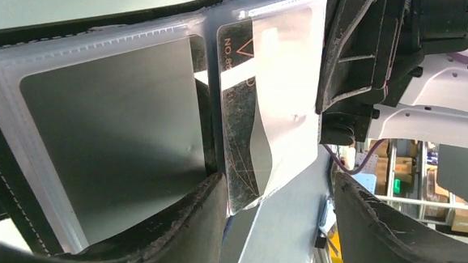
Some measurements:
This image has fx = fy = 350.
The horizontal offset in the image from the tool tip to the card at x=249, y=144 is 1.3 centimetres left.
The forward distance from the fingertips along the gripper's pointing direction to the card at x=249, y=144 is 1.6 centimetres.
